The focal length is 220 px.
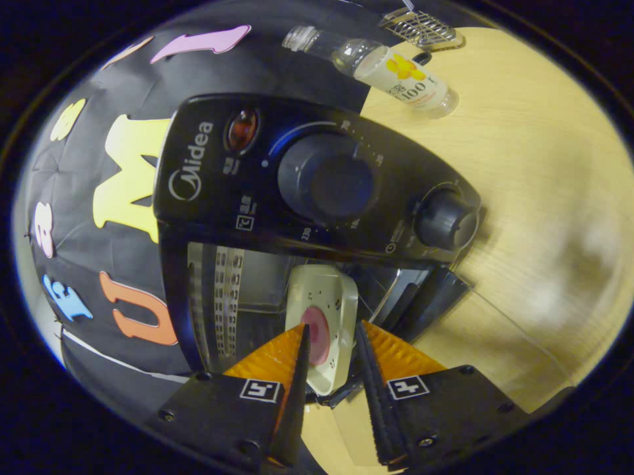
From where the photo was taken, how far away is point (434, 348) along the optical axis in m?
0.150

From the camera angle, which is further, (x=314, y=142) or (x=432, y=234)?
(x=432, y=234)

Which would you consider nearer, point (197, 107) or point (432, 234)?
point (197, 107)

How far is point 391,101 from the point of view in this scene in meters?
0.280

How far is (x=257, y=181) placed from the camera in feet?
0.245

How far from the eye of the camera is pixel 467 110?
0.477ft

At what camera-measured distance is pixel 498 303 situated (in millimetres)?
110

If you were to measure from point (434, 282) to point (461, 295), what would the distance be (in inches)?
1.03

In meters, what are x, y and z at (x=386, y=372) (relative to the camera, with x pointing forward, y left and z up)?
(0.074, -0.031, -0.070)

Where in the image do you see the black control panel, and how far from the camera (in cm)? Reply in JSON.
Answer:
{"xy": [313, 178], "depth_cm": 6.8}

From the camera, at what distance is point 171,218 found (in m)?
0.068

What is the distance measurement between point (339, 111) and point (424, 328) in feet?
0.621

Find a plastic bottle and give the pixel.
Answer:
[392, 69]

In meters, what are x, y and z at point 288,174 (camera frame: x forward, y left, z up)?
(0.072, 0.010, 0.026)

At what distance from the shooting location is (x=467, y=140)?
0.498ft

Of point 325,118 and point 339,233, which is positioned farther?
point 339,233

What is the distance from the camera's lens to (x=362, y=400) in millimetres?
214

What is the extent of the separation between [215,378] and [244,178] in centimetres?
9.1

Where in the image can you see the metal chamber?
[232,290]

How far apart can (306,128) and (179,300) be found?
0.110 metres

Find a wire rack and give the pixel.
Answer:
(421, 26)
